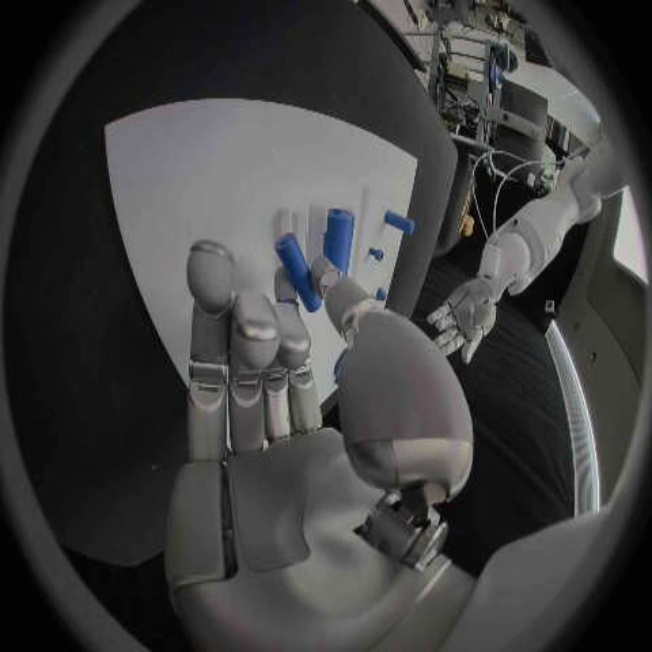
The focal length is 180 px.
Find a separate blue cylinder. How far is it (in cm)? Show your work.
Pixel: (338, 238)
Opposite edges: (325, 239), (351, 243)
Apparent span = √((351 − 325)² + (243 − 239)²) = 26 px
Real span ≈ 2.4 cm
Distance = focal length × real span / apparent span = 180 × 2.4 / 26 = 16.6 cm
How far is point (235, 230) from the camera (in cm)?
11.6
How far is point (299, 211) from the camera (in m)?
0.145
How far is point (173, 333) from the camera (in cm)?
11.0
